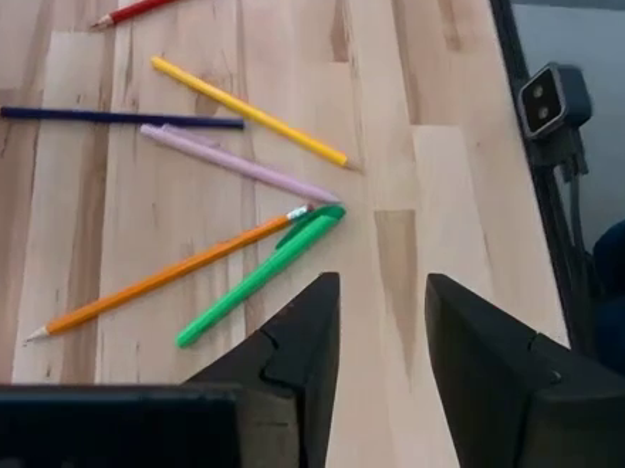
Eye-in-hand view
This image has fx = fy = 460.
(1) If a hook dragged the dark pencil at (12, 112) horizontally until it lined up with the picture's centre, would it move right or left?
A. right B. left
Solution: A
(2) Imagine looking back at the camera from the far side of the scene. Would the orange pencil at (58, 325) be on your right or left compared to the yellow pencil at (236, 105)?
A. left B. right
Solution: B
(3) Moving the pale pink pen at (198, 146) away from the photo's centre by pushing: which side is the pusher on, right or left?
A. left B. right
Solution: B
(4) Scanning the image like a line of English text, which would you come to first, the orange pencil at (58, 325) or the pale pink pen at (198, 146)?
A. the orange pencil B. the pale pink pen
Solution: A
